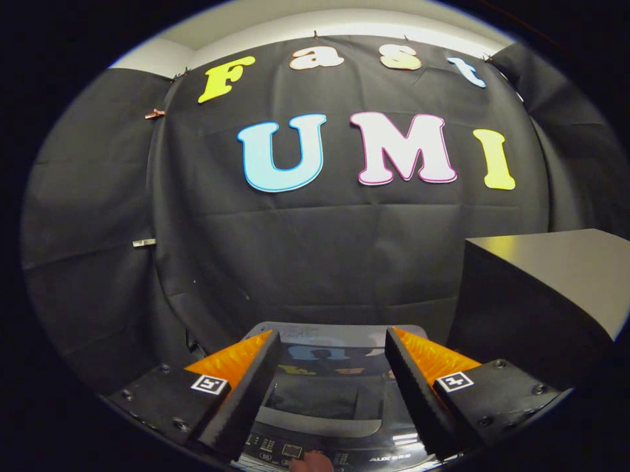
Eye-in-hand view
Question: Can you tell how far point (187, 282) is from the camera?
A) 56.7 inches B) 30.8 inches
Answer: B

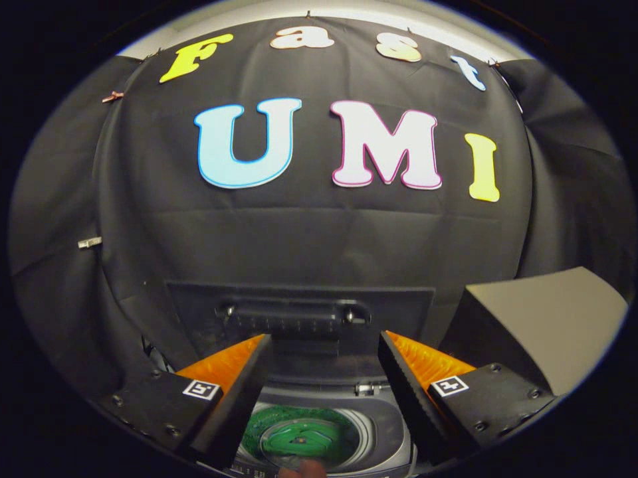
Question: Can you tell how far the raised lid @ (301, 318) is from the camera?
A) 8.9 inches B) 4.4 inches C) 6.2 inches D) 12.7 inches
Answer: A

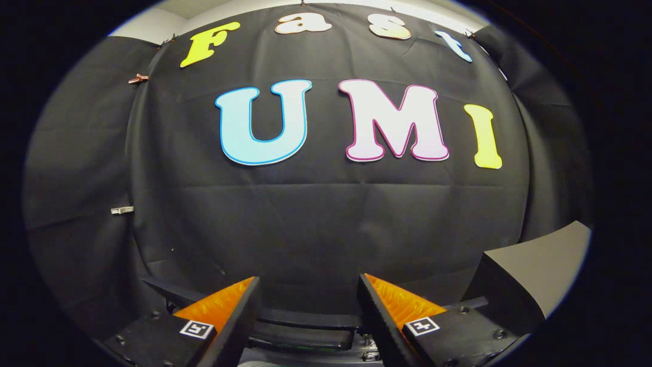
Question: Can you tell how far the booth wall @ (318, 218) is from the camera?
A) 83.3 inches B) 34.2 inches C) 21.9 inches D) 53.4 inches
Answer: C

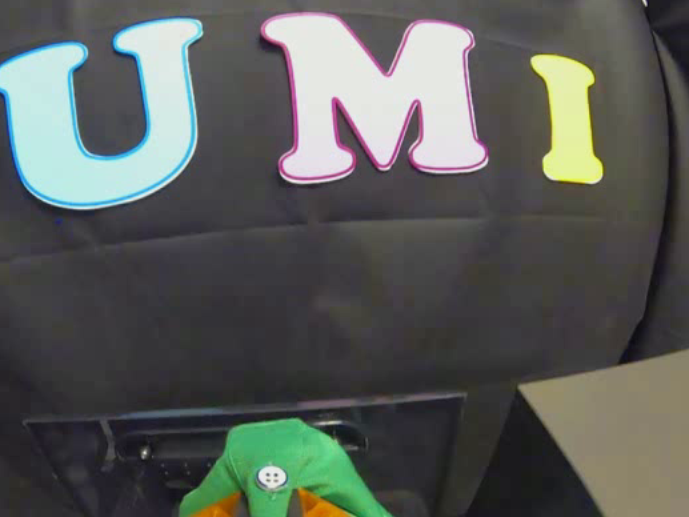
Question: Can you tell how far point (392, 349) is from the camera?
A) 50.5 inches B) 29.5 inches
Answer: B

